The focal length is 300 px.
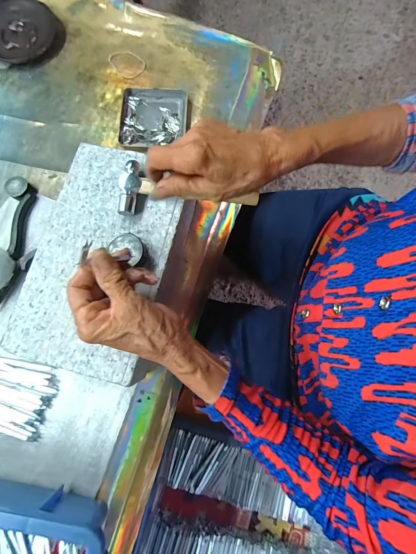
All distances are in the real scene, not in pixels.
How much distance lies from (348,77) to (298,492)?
1.261 m

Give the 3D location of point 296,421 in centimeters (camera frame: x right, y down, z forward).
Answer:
(7.9, 12.8, 27.8)

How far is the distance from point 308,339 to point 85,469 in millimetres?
297

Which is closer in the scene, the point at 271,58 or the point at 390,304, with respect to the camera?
the point at 390,304

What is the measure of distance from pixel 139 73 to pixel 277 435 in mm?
520

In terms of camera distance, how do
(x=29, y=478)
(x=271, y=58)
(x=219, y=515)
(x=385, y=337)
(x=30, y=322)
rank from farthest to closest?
(x=219, y=515), (x=271, y=58), (x=29, y=478), (x=30, y=322), (x=385, y=337)

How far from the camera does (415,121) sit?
0.276m

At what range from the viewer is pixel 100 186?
0.341m

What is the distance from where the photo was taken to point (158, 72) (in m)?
0.452

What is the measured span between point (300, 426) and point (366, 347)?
9.1 cm

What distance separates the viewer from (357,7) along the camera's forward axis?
3.510ft

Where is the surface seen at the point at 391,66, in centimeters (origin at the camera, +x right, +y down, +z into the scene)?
(67.7, -77.8, 102.9)

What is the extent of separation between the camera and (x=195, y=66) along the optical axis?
450 millimetres

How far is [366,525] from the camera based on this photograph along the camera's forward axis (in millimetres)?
229

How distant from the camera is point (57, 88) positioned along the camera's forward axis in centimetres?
45.7

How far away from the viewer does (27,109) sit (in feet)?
1.490

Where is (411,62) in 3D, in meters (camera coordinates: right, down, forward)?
(0.750, -0.791, 1.023)

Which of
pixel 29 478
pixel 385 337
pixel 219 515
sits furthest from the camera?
pixel 219 515

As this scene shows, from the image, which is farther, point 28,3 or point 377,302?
point 28,3

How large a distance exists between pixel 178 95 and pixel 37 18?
28.1cm

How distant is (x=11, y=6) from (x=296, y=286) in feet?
2.117

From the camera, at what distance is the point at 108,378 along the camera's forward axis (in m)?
0.308

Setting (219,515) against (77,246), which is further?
(219,515)
